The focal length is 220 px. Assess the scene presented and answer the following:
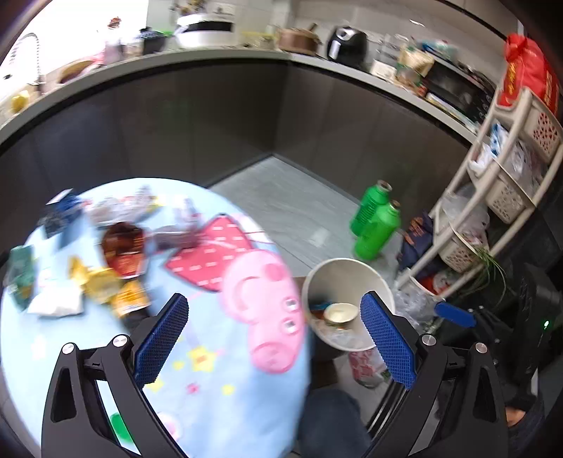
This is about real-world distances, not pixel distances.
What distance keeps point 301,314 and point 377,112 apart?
112.0cm

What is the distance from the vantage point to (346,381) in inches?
26.42

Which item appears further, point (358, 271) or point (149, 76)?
point (149, 76)

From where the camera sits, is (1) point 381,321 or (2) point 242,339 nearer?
(1) point 381,321

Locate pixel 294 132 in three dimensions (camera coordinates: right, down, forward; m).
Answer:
(0.123, -0.697, 1.328)

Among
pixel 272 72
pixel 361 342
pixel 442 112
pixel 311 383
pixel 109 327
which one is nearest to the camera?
pixel 109 327

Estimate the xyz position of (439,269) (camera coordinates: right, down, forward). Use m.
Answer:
(0.706, 0.141, 0.735)

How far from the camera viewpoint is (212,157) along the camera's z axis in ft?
3.594

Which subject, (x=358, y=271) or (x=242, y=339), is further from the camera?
(x=358, y=271)

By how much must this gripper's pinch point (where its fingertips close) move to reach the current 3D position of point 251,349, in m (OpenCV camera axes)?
(-0.027, 0.088, 0.082)

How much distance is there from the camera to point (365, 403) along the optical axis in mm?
609

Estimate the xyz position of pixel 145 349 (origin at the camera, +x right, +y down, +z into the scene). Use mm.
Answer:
(-50, 43, 63)

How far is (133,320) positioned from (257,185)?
120.2 centimetres

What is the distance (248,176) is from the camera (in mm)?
1359

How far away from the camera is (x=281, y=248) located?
1.030 m

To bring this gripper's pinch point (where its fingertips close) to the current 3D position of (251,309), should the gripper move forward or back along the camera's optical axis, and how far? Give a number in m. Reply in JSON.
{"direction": "forward", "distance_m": 0.114}

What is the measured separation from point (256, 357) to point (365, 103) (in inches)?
47.81

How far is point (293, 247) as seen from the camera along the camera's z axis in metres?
1.045

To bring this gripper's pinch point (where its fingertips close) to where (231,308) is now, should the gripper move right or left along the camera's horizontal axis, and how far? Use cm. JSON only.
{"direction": "left", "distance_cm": 5.2}

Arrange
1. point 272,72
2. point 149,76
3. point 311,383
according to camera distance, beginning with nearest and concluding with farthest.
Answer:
point 311,383, point 149,76, point 272,72

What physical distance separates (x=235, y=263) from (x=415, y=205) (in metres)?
1.195

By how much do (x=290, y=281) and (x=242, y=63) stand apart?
3.495 ft

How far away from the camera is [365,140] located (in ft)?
3.476

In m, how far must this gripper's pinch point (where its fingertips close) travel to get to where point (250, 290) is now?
0.136

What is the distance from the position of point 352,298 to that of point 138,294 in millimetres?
463

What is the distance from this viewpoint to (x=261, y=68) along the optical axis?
0.910 meters

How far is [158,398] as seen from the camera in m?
0.156
